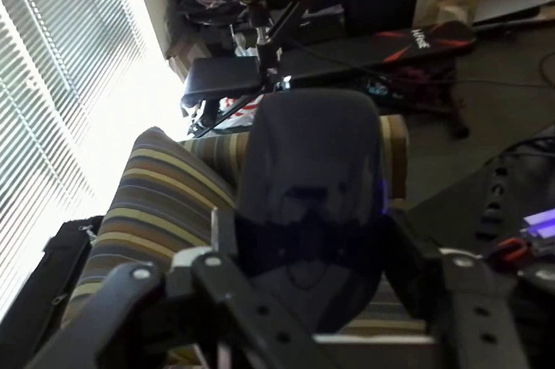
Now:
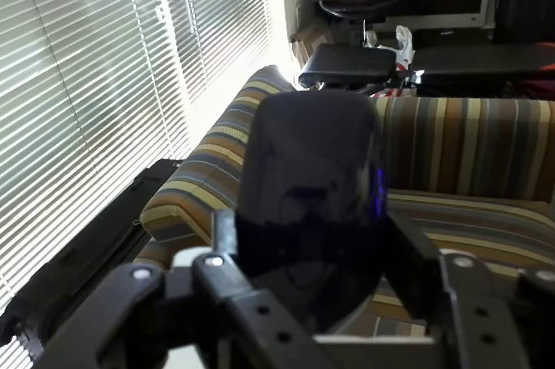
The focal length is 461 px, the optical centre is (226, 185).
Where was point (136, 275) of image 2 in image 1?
on the gripper
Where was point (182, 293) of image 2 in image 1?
on the gripper
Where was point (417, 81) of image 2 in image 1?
[286, 86]
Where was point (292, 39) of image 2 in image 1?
[167, 55]
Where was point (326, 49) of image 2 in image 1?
[202, 65]
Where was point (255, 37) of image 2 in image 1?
[130, 60]
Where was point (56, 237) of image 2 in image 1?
out of view
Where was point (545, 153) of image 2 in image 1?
[393, 161]
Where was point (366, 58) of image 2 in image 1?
[238, 68]
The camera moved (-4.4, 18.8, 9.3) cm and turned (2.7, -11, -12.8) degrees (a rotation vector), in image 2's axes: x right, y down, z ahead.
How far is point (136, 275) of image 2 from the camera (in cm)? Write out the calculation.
Match in image 1: it moves with the camera, so can't triangulate
Depth by eye ≈ 11.4 cm
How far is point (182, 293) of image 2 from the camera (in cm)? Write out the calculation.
Match in image 1: it moves with the camera, so can't triangulate
Depth by eye ≈ 11.7 cm
